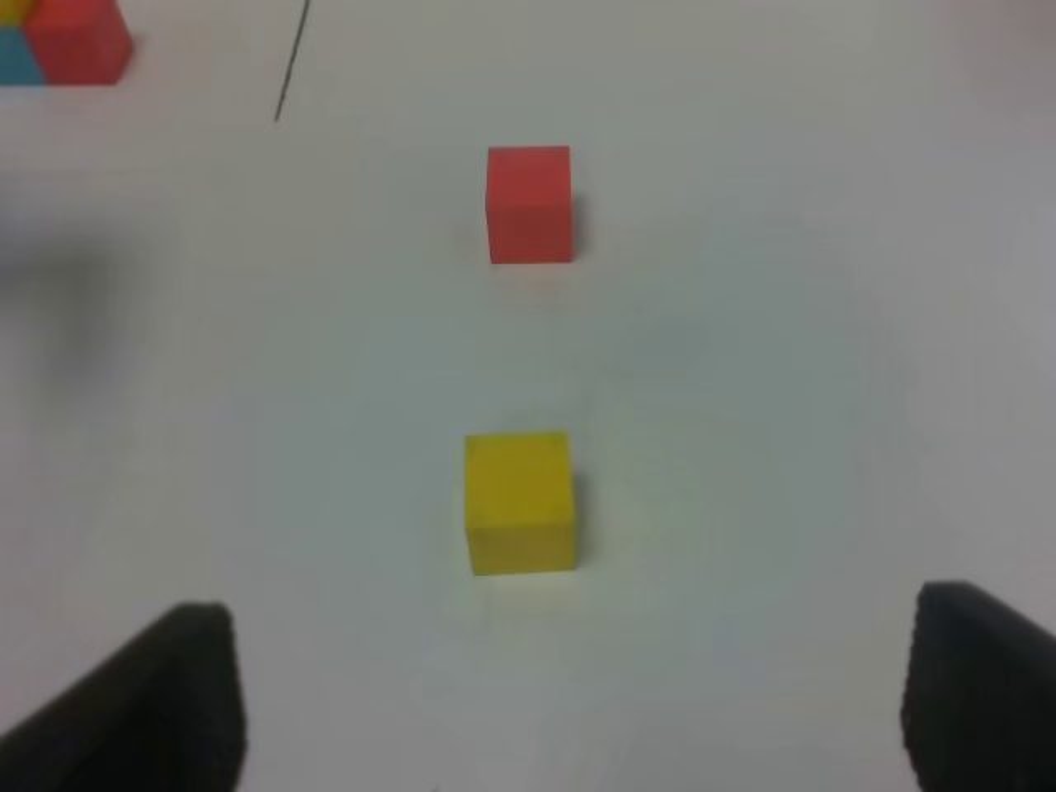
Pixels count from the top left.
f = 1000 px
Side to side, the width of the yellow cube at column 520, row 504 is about 4.0 centimeters.
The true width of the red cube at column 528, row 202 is 4.1 centimeters.
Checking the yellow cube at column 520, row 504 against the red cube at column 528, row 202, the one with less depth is the yellow cube.
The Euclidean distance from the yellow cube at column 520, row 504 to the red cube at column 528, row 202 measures 15.9 centimeters.
